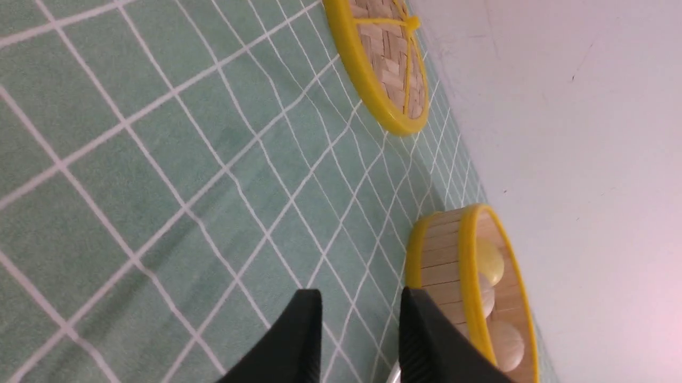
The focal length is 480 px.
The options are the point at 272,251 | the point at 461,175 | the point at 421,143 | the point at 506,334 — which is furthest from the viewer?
the point at 461,175

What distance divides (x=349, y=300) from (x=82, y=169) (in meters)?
0.205

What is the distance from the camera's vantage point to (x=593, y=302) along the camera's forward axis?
0.968m

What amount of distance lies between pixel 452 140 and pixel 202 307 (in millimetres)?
605

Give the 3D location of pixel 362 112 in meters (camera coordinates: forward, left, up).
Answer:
(0.449, -0.017, 0.080)

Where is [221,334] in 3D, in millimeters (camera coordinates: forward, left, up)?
(226, 57, -64)

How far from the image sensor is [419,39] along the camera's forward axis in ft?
2.402

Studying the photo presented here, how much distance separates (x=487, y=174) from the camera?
2.862 feet

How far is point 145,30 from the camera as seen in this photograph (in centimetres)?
23.1

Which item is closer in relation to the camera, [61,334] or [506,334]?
[61,334]

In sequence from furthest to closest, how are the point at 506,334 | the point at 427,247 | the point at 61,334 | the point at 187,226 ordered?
the point at 506,334 > the point at 427,247 > the point at 187,226 > the point at 61,334

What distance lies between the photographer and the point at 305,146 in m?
0.339

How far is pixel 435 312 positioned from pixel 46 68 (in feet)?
0.556

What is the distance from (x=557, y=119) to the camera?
78.6cm

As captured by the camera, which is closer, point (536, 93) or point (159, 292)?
point (159, 292)

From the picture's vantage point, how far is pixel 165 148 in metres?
0.223

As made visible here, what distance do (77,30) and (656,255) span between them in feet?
3.175

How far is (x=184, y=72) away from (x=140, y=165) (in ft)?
0.212

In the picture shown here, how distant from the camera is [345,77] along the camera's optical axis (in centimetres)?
43.5

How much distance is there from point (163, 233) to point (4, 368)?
0.257 feet

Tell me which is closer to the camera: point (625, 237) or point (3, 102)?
point (3, 102)

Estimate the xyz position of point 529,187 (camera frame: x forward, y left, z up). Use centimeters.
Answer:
(86.8, -33.3, 1.8)

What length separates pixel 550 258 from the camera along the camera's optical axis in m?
0.942
